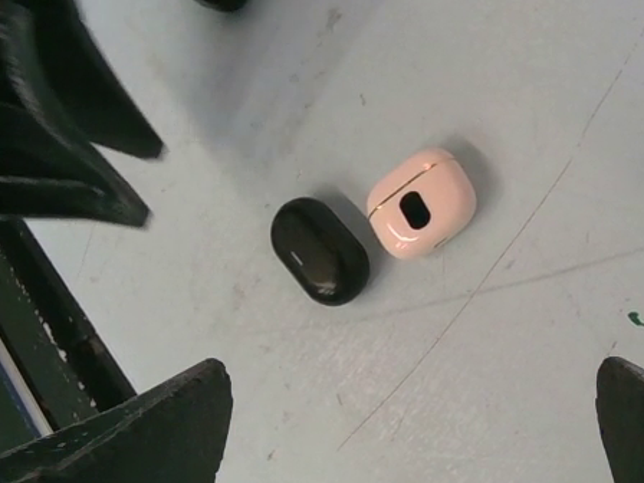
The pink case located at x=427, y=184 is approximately 2.1 inches in width.
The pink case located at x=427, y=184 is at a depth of 11.6 inches.
